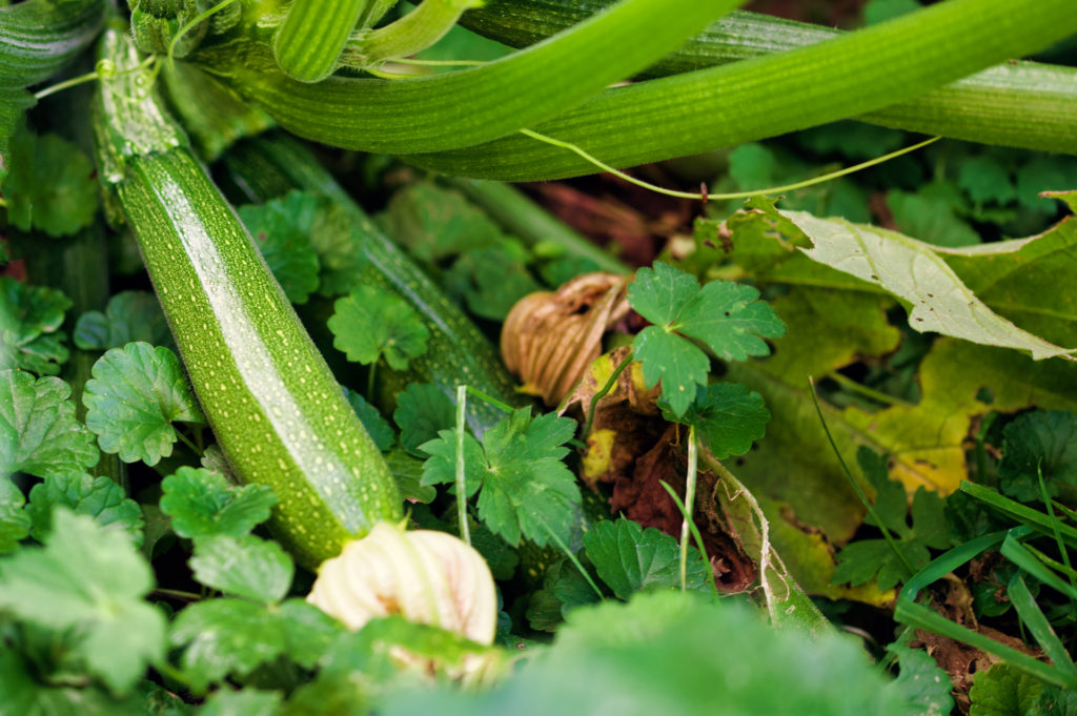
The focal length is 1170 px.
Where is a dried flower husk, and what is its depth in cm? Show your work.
Position in the image: (410, 582)
Edges: (318, 572), (494, 593)
Apparent size = sqrt((494 - 318)**2 + (593 - 572)**2) = 177 px
Actual size ~ 5.6 cm
Depth = focal length * actual size / apparent size = 1170 * 5.6 / 177 = 37.0 cm
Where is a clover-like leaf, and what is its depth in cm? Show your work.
Position in the image: (247, 636)
Edges: (174, 645), (340, 626)
Apparent size = sqrt((340 - 174)**2 + (645 - 626)**2) = 167 px
Actual size ~ 4.8 cm
Depth = focal length * actual size / apparent size = 1170 * 4.8 / 167 = 33.6 cm
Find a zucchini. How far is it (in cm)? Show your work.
Position in the image: (240, 330)
Edges: (102, 38), (348, 537)
Apparent size = sqrt((348 - 102)**2 + (537 - 38)**2) = 556 px
Actual size ~ 20.5 cm
Depth = focal length * actual size / apparent size = 1170 * 20.5 / 556 = 43.1 cm
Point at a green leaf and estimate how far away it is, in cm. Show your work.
Position in the image: (676, 669)
Edges: (388, 699), (870, 665)
Apparent size = sqrt((870 - 388)**2 + (699 - 665)**2) = 483 px
Actual size ~ 11.9 cm
Depth = focal length * actual size / apparent size = 1170 * 11.9 / 483 = 28.8 cm
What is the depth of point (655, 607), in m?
0.335
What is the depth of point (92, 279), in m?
0.534
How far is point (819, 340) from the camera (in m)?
0.562
